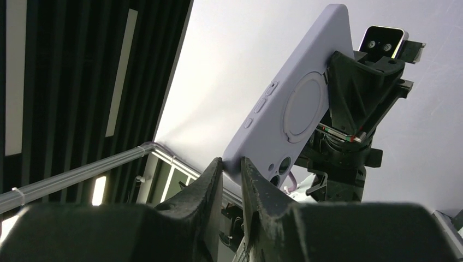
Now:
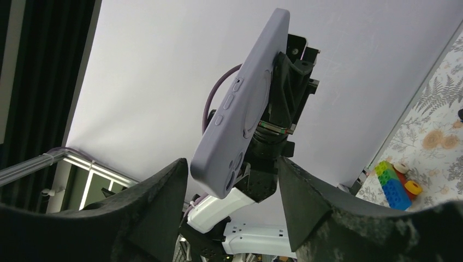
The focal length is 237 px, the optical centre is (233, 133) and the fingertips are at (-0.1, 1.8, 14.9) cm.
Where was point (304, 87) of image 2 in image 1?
[388, 89]
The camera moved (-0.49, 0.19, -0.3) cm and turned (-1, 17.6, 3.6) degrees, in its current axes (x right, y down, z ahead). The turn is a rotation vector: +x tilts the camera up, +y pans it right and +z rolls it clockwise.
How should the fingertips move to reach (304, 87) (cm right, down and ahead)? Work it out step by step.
In image 1: (388, 89)
Lens distortion: small
With the camera's turn undone = (388, 89) rotated by (1, -17.6, -3.6) degrees = (297, 84)
Disparity in x = 297 − 304 = -7 px, too small to triangulate
Estimated depth ≈ 27.2 cm
Right of the camera = (x − centre x) × depth ÷ focal length = (304 − 233) × 27.2 ÷ 237 = 8.1 cm
Down from the camera = (y − centre y) × depth ÷ focal length = (87 − 133) × 27.2 ÷ 237 = -5.3 cm
Offset = (right, down, depth) − fingertips = (8.1, -5.3, 27.2) − (-0.1, 1.8, 14.9) = (8.2, -7.1, 12.3) cm
Between the fingers? no
